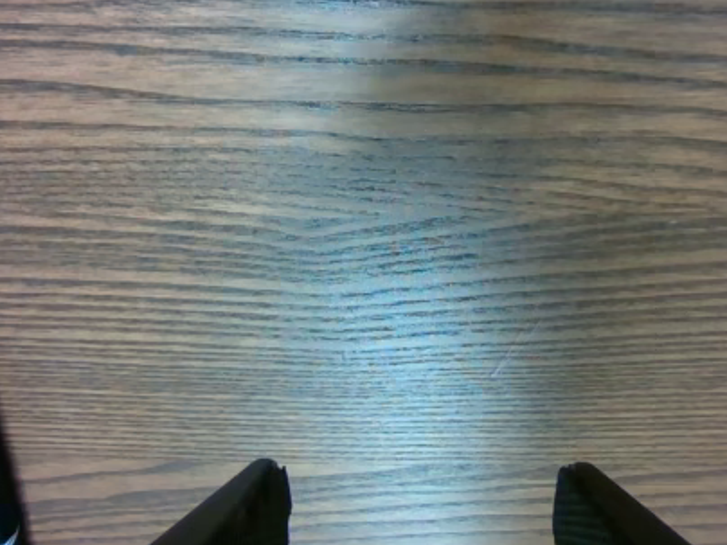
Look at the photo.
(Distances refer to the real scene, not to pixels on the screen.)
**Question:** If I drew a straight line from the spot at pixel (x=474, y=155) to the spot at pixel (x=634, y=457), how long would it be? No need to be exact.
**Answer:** 5 inches

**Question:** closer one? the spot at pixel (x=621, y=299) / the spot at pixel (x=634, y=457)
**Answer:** the spot at pixel (x=621, y=299)

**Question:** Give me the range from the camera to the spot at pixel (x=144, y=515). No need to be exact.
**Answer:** 9 inches

